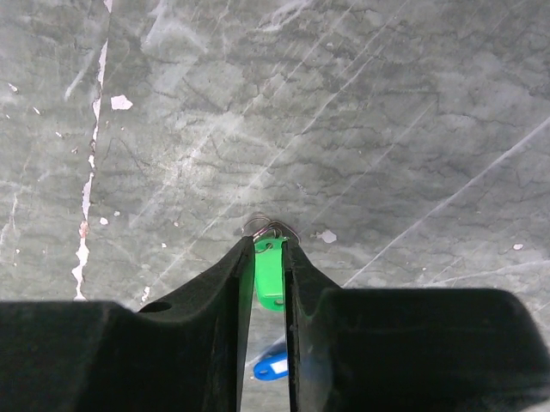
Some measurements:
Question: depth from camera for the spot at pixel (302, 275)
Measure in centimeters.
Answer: 10.0 cm

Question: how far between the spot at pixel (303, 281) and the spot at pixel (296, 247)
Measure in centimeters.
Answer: 4.6 cm

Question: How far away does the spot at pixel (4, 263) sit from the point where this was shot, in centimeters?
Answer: 17.7 cm

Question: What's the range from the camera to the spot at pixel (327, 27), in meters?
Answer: 0.128 m

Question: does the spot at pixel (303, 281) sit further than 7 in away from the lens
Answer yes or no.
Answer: no

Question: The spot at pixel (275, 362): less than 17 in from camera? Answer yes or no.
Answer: yes

